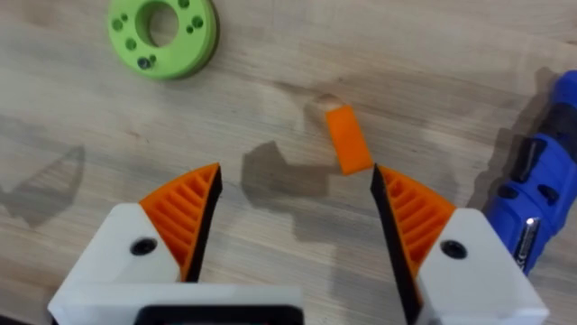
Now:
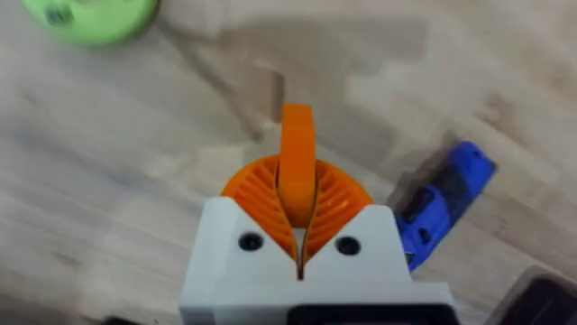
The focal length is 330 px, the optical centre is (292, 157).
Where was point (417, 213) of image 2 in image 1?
[530, 168]
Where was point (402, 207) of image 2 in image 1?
[509, 168]
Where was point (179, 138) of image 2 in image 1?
[257, 145]
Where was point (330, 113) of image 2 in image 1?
[395, 85]
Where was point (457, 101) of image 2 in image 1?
[543, 33]
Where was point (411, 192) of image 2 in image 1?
[515, 148]
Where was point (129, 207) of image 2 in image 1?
[227, 219]
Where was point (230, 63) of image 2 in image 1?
[286, 64]
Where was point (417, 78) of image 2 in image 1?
[484, 21]
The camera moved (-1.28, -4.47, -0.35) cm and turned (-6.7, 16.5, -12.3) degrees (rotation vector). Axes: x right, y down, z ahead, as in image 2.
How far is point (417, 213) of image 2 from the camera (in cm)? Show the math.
Match in image 1: (530, 168)
Lens distortion: small
Without the rotation = (530, 168) rotated by (6.7, -16.5, 12.3) degrees = (405, 165)
Parallax in y = 165 - 213 = -48 px
Pixels from centre = 165 - 157 = 8 px
Depth = (focal length * move down - pixels from centre * move ahead) / parallax = (330 * (-4.47) - 8 * (-0.35)) / (-48) = (-1475.1 - (-2.8)) / (-48) = -1472.3 / (-48) = 30.7 cm
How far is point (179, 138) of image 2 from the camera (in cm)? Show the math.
Match in image 1: (257, 145)
Lens distortion: small
Without the rotation = (257, 145) rotated by (6.7, -16.5, 12.3) degrees = (163, 85)
Parallax in y = 85 - 138 = -53 px
Pixels from centre = 85 - 157 = -72 px
Depth = (focal length * move down - pixels from centre * move ahead) / parallax = (330 * (-4.47) - (-72) * (-0.35)) / (-53) = (-1475.1 - 25.2) / (-53) = -1500.3 / (-53) = 28.3 cm
